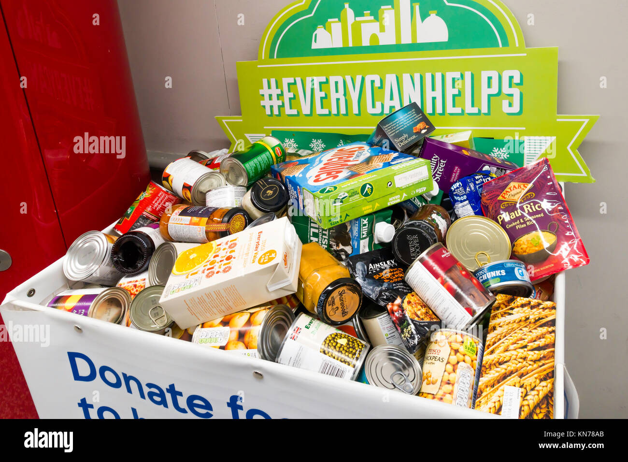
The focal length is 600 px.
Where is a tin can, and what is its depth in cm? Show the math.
Position in the image: (245, 330)
Endpoints: (192, 341), (291, 321)
Size in pixels = sqrt((291 - 192)^2 + (341 - 321)^2) = 101 px
Actual size ≈ 11.0 cm
Depth = focal length * actual size / size in pixels = 600 * 11.0 / 101 = 65.3 cm
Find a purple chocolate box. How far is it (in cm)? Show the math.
Position in the image: (459, 163)
Endpoints: (419, 155), (518, 167)
Size in pixels = sqrt((518 - 419)^2 + (167 - 155)^2) = 100 px
Actual size ≈ 13.5 cm
Depth = focal length * actual size / size in pixels = 600 * 13.5 / 100 = 81.0 cm
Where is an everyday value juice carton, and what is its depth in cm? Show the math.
Position in the image: (234, 273)
Endpoints: (162, 306), (300, 243)
Size in pixels = sqrt((300 - 162)^2 + (306 - 243)^2) = 152 px
Actual size ≈ 16.8 cm
Depth = focal length * actual size / size in pixels = 600 * 16.8 / 152 = 66.3 cm
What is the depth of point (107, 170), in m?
0.936
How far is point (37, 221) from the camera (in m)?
0.849
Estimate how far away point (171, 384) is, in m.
0.669
